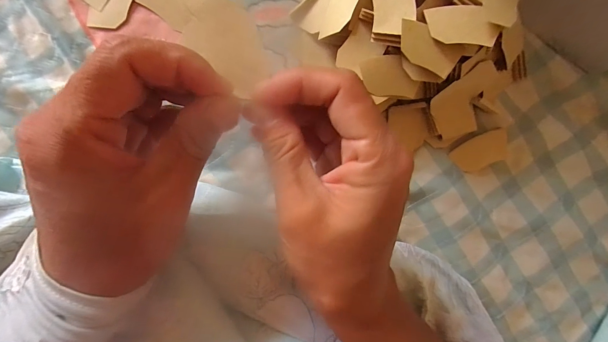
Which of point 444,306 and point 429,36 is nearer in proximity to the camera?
point 429,36

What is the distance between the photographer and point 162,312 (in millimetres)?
166

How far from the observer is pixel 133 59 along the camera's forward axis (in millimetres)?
103

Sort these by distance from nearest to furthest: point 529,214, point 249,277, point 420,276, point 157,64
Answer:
point 157,64, point 249,277, point 420,276, point 529,214

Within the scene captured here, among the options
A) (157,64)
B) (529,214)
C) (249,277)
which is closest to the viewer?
(157,64)

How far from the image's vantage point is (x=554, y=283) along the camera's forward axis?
0.825ft

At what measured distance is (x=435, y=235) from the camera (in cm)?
24.1

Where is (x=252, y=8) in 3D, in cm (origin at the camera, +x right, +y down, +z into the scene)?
(-3.8, -12.1, 21.3)

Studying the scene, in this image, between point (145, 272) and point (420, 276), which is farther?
point (420, 276)

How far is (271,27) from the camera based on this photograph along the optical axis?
214 mm

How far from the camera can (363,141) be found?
0.120 m

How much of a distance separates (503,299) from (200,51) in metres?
0.313

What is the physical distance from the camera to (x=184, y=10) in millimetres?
201

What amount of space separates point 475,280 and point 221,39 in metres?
0.278

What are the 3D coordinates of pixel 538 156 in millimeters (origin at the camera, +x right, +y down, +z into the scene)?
(200, -13, 245)

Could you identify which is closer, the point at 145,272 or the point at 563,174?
the point at 145,272

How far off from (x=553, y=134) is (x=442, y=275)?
0.153 m

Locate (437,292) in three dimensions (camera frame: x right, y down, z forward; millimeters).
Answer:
(108, 99, 233)

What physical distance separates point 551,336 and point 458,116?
214 millimetres

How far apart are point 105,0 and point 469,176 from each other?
0.307 m

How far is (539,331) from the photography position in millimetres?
253

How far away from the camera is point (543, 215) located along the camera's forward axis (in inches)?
9.67

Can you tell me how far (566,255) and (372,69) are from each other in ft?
0.778
